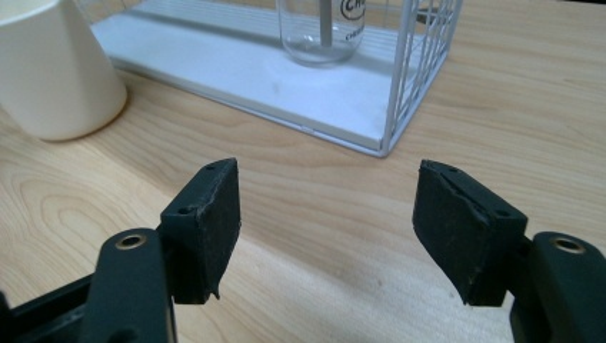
Can you tell how far the mug at column 57, row 67 is from the camera, in mm? Answer in a sentence. -> The mug at column 57, row 67 appears at a camera distance of 216 mm.
Can you tell how far the point at column 496, row 26 is from the camera, in mm? Answer in a sentence. -> The point at column 496, row 26 appears at a camera distance of 319 mm.
Can you tell how far the point at column 73, row 177 is from the camera, in mm? Answer in a sentence. -> The point at column 73, row 177 appears at a camera distance of 221 mm.
Can you tell how far the point at column 500, row 36 is from the camera, in mm? Answer in a sentence. -> The point at column 500, row 36 appears at a camera distance of 305 mm.
